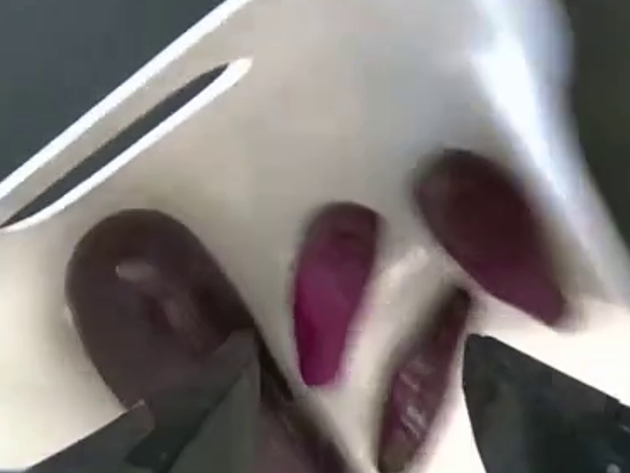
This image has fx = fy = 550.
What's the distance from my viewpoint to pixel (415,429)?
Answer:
0.162m.
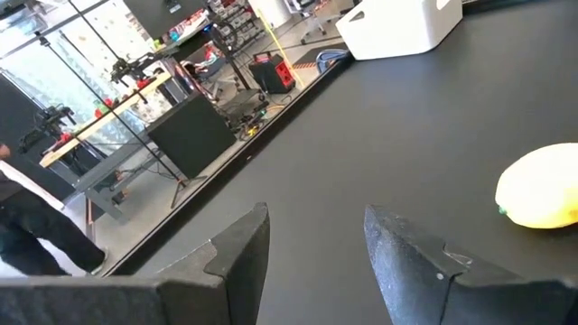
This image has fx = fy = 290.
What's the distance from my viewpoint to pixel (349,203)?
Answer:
0.323m.
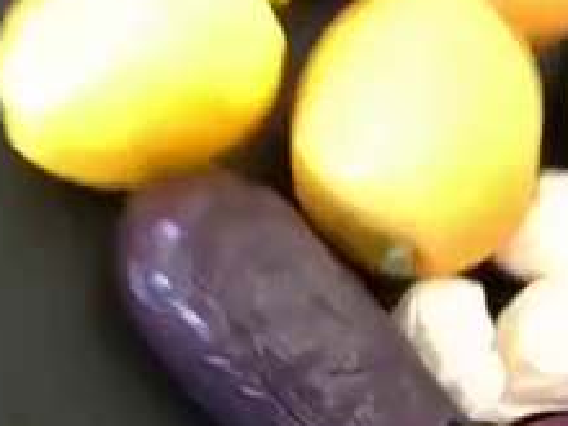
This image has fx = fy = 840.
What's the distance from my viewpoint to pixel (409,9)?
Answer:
0.190m.
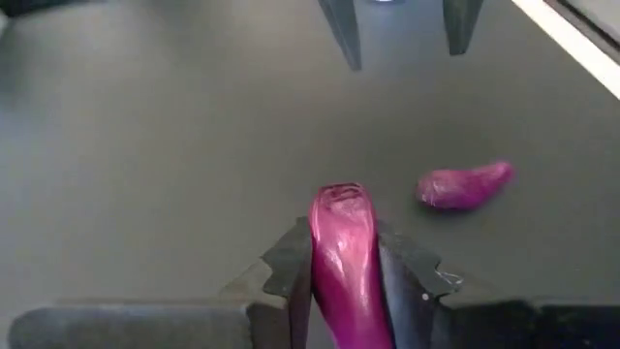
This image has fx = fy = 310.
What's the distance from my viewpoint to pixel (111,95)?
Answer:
0.269m.
